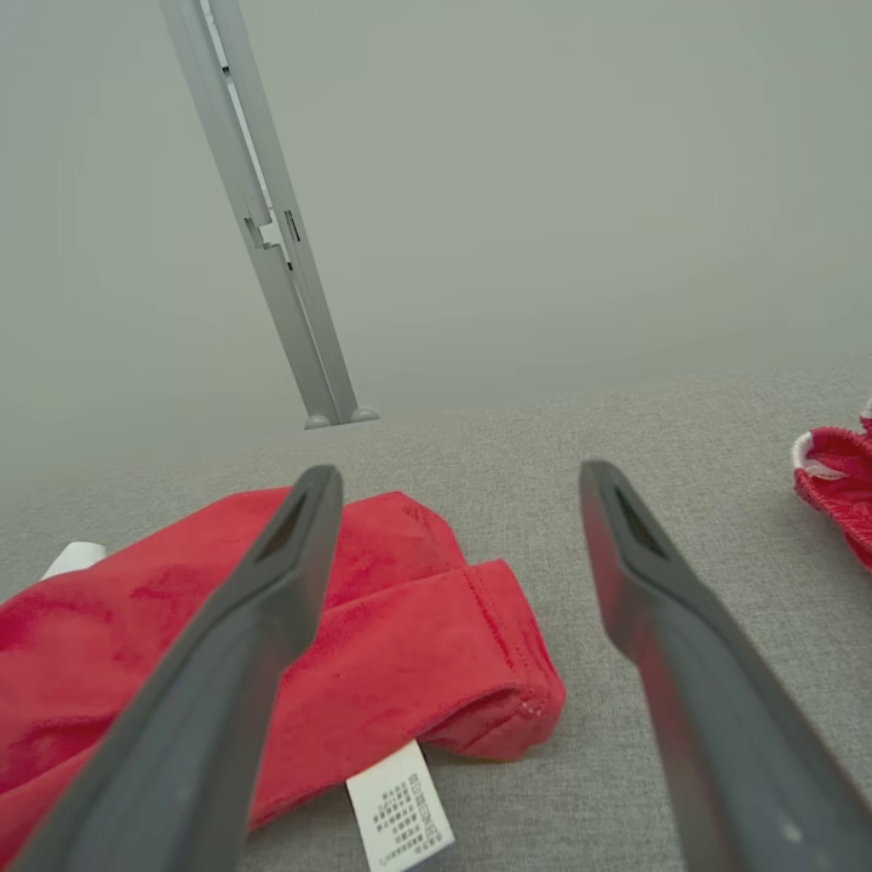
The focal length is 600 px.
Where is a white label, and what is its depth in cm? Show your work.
Pixel: (403, 825)
Endpoints: (359, 825), (436, 795)
Size in the image = √((436 - 359)² + (825 - 795)²) = 83 px
Real size ≈ 2.6 cm
Depth = focal length × real size / size in the image = 600 × 2.6 / 83 = 18.8 cm
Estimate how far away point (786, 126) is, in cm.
60.6
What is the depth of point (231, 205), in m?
0.700
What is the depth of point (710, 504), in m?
0.303
